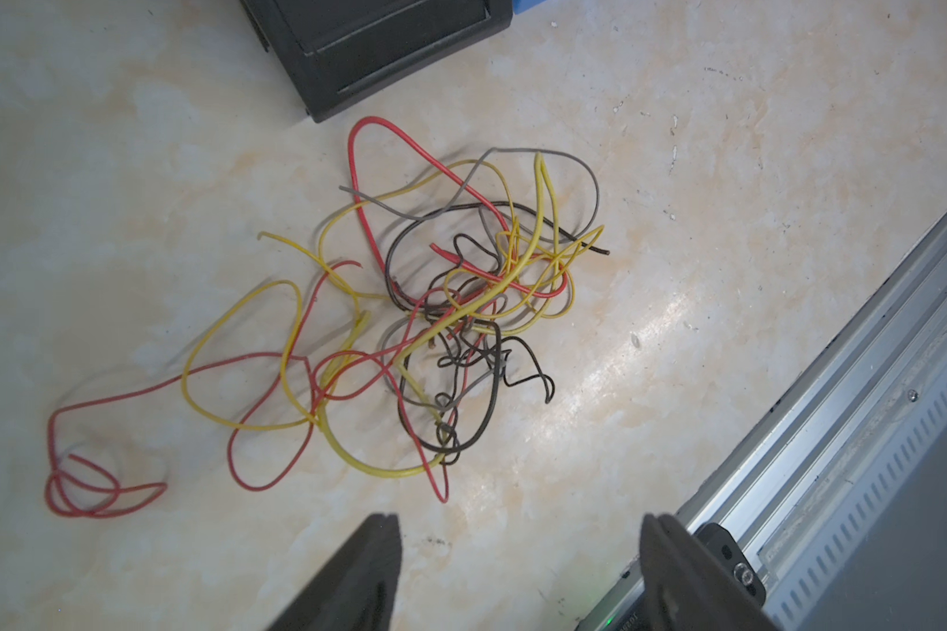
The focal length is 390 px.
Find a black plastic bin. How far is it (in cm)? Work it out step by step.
Position in the image: (348, 31)
Endpoints: (255, 30), (499, 30)
Size in the image = 499 − 255 = 244 px
Physical size ≈ 11.4 cm
Depth = focal length × physical size ÷ size in the image = 390 × 11.4 ÷ 244 = 18.2 cm
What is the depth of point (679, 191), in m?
0.27
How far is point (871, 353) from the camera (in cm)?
32.0
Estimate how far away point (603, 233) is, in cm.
25.6
